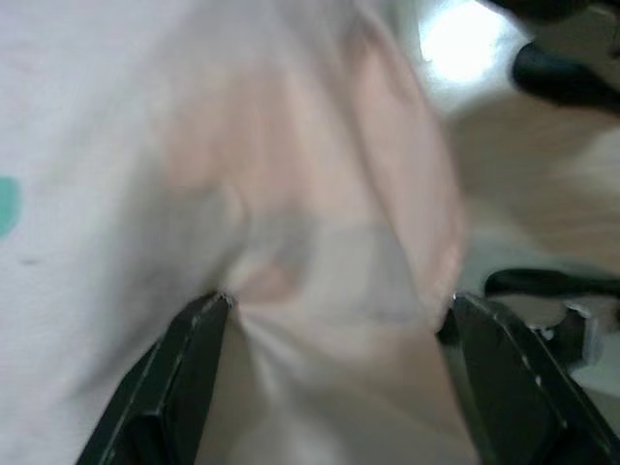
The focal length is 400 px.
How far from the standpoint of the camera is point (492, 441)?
89mm

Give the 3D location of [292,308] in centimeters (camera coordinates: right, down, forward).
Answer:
(-0.6, 2.3, 11.9)

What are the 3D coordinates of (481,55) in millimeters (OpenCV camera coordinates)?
(266, -277, 619)

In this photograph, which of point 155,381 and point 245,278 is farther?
point 245,278

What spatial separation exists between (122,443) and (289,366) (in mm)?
55

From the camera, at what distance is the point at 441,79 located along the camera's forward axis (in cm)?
62.5

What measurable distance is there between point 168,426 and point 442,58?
674mm

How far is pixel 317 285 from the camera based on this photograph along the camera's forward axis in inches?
4.74

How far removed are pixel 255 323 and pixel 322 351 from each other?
0.021m

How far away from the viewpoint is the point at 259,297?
0.382ft

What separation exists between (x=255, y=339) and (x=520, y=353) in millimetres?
68

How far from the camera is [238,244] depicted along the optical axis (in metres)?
0.118

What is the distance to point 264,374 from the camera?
11.2cm

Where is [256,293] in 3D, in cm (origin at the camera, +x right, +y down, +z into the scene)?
(-1.7, 1.8, 11.6)

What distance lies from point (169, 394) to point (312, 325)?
54 mm

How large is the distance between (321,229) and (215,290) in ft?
0.122

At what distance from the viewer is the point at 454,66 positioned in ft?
2.048

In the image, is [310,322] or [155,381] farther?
[310,322]

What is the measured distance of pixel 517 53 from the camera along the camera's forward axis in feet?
1.996

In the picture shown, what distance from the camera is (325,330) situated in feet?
0.389

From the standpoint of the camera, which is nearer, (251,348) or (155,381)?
(155,381)
